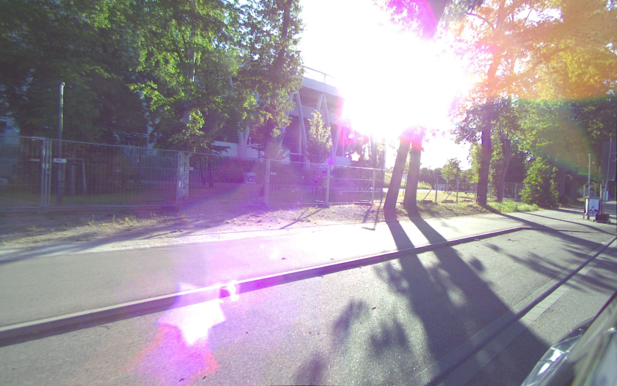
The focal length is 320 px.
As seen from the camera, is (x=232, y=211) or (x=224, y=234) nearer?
(x=224, y=234)

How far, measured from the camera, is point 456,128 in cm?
2140

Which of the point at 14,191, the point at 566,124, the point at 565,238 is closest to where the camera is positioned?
the point at 565,238

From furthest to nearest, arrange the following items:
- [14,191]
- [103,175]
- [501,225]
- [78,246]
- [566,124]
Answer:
1. [566,124]
2. [103,175]
3. [14,191]
4. [501,225]
5. [78,246]

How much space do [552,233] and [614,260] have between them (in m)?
4.10

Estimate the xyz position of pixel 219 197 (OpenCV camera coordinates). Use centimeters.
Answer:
(-447, 38, 1668)

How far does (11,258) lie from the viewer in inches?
181

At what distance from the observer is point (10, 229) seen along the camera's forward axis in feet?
21.2

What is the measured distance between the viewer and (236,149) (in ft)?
198

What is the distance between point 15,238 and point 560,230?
16.0 meters

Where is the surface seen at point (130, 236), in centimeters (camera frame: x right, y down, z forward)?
(-350, 91, 644)

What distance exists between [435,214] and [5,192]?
59.4ft

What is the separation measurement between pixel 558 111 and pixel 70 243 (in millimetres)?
35028

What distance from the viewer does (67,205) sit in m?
10.5

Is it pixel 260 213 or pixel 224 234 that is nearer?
pixel 224 234

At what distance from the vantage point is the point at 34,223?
7259 millimetres

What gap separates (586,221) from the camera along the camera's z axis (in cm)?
1437

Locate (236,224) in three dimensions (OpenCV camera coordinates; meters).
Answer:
(-1.86, 0.91, 8.74)

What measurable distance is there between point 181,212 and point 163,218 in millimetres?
1583

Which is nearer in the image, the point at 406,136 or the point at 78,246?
the point at 78,246

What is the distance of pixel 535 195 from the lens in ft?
91.2

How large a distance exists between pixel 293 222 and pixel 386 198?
19.5 ft

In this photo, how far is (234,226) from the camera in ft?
27.3
